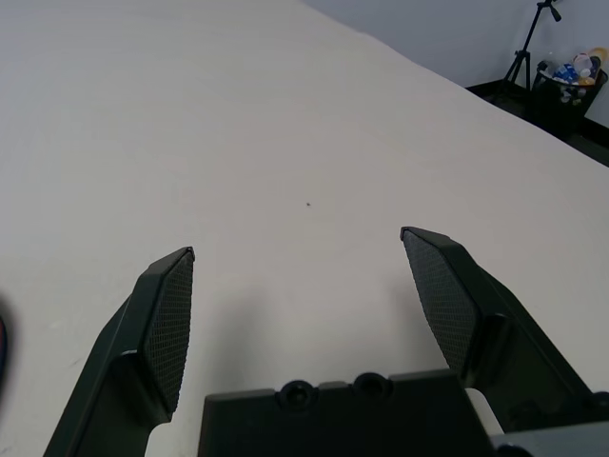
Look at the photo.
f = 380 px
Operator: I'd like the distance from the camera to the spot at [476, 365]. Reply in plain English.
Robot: The spot at [476, 365] appears at a camera distance of 9.2 cm.
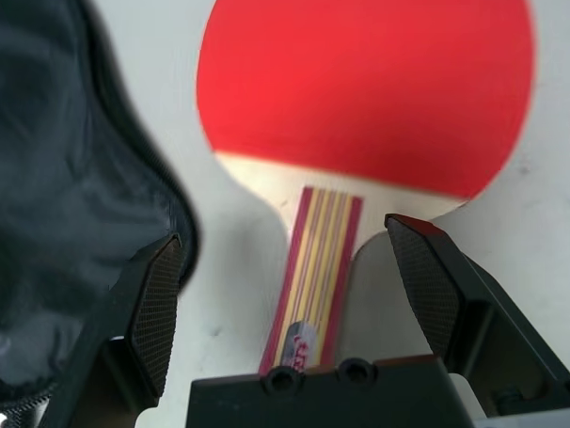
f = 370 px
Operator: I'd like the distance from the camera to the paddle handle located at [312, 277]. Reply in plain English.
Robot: The paddle handle located at [312, 277] appears at a camera distance of 16.8 cm.
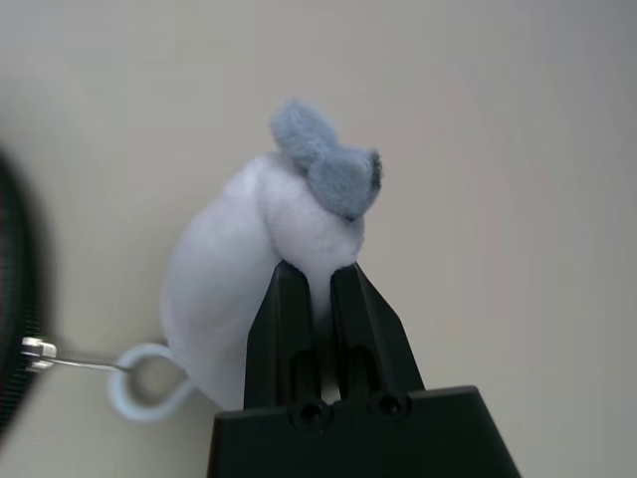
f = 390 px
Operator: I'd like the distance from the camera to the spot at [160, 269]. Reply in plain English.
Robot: The spot at [160, 269] appears at a camera distance of 18.8 cm.
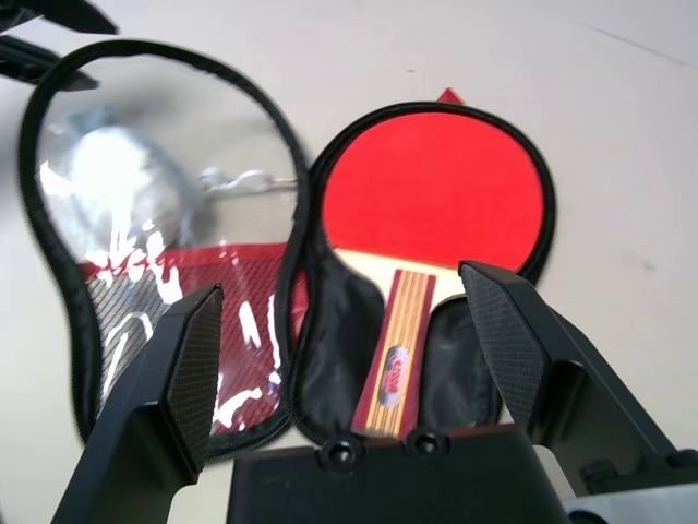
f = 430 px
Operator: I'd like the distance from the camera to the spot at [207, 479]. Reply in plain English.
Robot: The spot at [207, 479] appears at a camera distance of 23.6 cm.
